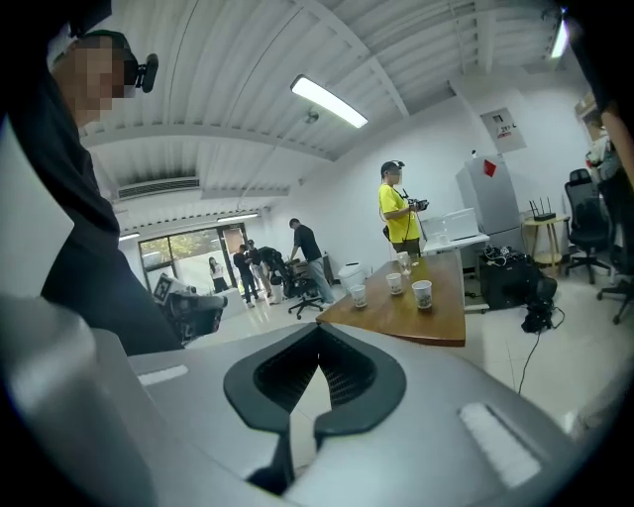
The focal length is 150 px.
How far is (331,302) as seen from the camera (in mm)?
2498

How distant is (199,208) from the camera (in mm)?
3427

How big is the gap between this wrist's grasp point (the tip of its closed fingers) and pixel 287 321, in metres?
2.545

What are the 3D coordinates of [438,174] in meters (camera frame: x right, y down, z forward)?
(1.768, -1.108, 1.720)

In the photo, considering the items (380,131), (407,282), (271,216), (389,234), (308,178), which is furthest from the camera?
(271,216)

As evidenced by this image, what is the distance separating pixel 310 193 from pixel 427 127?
2.849 metres

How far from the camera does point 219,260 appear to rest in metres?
4.332

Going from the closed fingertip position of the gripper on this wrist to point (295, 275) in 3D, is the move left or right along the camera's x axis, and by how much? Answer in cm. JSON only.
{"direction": "left", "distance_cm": 39.4}

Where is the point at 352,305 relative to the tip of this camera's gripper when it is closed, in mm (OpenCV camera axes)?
(175, 230, 610)

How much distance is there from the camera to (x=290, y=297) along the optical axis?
2459mm

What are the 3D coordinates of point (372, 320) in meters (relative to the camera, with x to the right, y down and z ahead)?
(0.210, 0.275, 0.529)

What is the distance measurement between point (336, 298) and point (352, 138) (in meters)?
3.175

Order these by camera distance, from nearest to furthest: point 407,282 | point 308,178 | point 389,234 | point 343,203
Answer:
point 407,282 < point 389,234 < point 343,203 < point 308,178

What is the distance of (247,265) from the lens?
3.685m

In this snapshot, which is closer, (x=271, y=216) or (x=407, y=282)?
(x=407, y=282)

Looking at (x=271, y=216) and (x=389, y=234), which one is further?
(x=271, y=216)

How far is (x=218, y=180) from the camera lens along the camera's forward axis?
2.620m

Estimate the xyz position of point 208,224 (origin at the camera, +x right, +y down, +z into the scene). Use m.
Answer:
(-3.548, -0.813, 4.129)

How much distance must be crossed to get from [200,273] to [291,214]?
3.400 metres

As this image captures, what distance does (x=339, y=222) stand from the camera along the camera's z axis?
10.666ft

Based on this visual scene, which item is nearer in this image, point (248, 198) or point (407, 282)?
point (407, 282)

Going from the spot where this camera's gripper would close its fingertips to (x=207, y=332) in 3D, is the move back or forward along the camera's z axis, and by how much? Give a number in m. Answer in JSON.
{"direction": "forward", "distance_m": 0.173}

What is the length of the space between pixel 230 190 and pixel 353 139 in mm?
2988

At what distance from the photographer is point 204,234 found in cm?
411.8

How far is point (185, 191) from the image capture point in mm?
1873

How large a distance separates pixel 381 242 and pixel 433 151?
69.10 inches

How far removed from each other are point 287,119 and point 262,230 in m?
4.019
